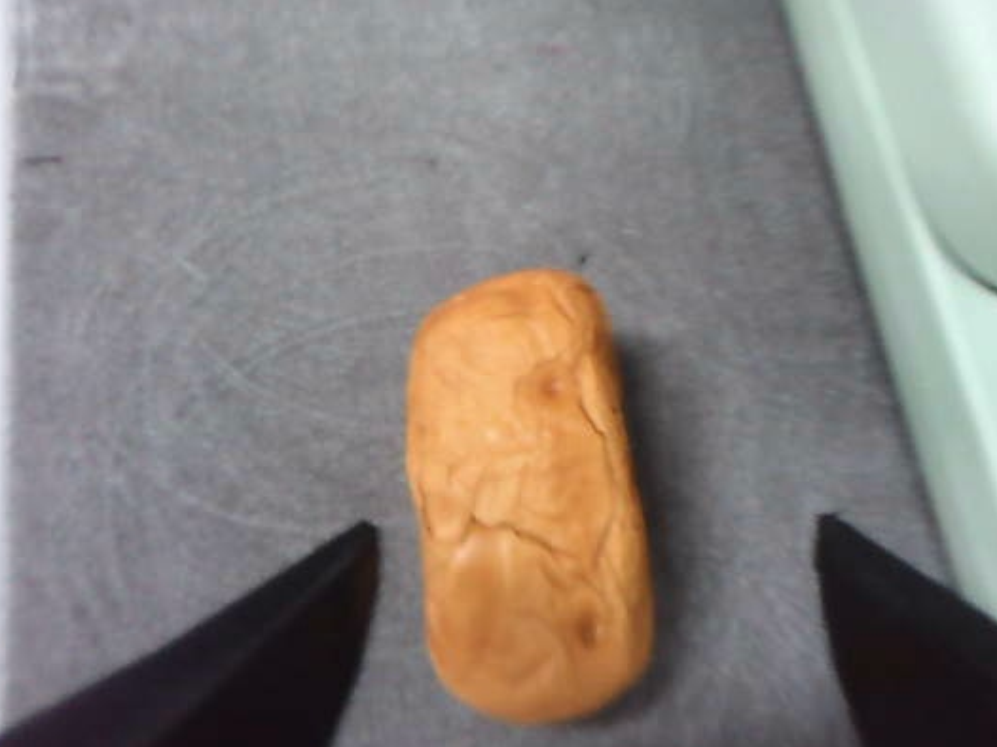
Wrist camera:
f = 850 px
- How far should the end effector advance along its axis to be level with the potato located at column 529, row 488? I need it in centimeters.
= 3.7
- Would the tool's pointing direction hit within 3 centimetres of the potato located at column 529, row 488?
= Yes
